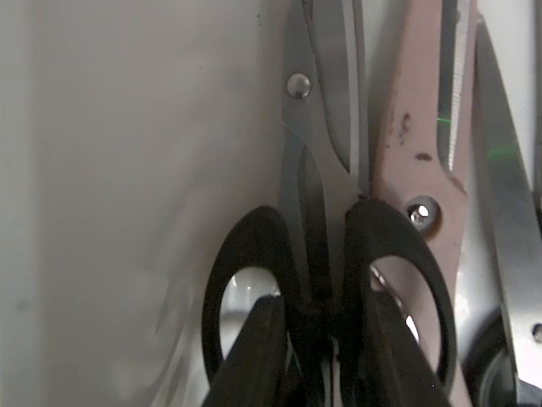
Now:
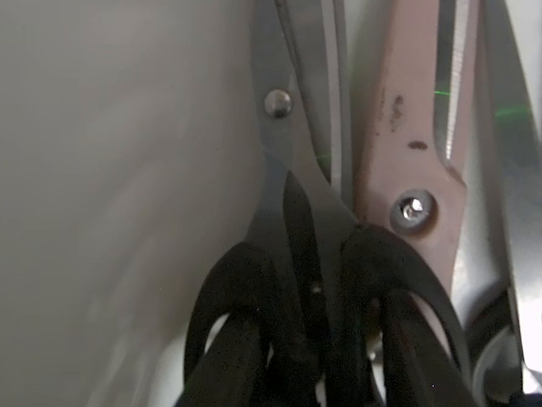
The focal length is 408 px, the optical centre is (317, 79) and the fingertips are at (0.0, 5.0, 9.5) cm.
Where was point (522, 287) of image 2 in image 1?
[513, 306]
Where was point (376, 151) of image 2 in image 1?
[387, 162]
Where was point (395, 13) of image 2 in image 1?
[403, 43]
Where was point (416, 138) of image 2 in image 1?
[422, 151]
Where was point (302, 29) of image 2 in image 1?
[327, 53]
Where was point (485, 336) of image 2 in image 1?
[486, 353]
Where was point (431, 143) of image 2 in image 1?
[435, 155]
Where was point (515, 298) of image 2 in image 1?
[508, 319]
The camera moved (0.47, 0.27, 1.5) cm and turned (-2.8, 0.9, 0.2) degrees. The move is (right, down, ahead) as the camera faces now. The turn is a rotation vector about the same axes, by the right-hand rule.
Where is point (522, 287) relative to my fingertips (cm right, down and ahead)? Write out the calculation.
Same point in image 1: (513, 306)
Lens distortion: small, but non-square pixels can throw off triangulation
Depth by eye ≈ 9.9 cm
Right of the camera ≈ 5.0 cm
Down from the camera ≈ 4.7 cm
Offset = (right, down, depth) − fingertips = (5.0, 4.7, 9.9) − (0.0, 5.0, 9.5) = (5.0, -0.3, 0.4) cm
If I closed now, would that point be between the fingertips? maybe
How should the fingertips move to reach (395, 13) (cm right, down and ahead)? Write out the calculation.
Same point in image 1: (403, 43)
Lens distortion: small, but non-square pixels can throw off triangulation
Depth by eye ≈ 8.8 cm
Right of the camera = (x − centre x) × depth ÷ focal length = (395 − 317) × 8.8 ÷ 408 = 1.7 cm
Down from the camera = (y − centre y) × depth ÷ focal length = (13 − 79) × 8.8 ÷ 408 = -1.4 cm
Offset = (right, down, depth) − fingertips = (1.7, -1.4, 8.8) − (0.0, 5.0, 9.5) = (1.7, -6.4, -0.7) cm
If I closed now, would that point be between the fingertips? no
